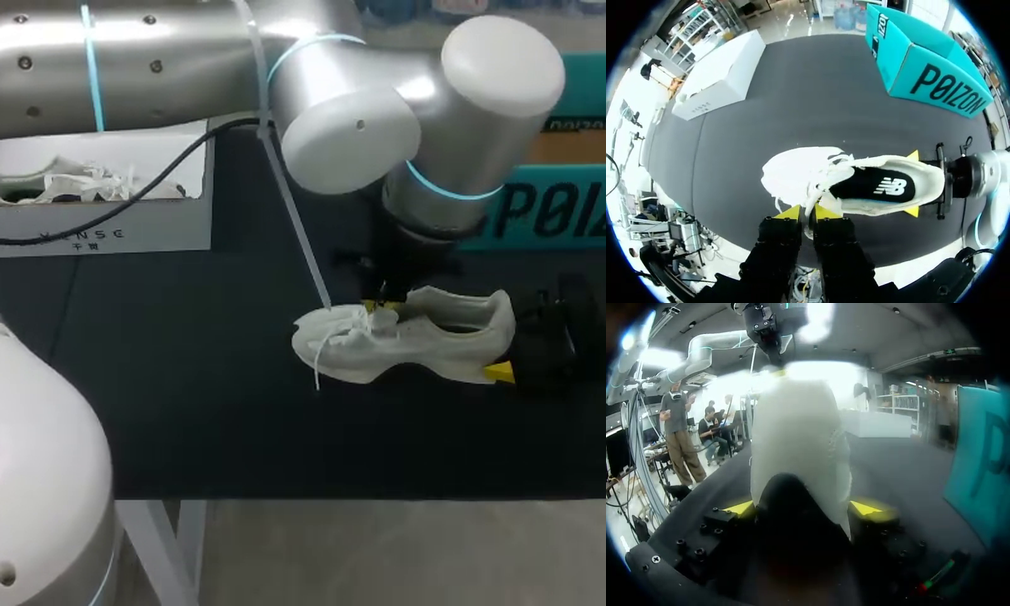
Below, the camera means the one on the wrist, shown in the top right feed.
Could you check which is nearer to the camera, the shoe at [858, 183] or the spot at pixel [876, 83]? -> the shoe at [858, 183]
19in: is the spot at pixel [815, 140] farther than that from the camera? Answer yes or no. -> no
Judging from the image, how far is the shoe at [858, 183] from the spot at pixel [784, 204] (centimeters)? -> approximately 14.8cm
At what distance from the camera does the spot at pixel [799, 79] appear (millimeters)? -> approximately 306mm
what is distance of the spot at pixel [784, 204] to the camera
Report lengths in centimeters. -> approximately 25.0cm
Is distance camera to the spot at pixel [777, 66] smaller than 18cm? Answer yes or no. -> no
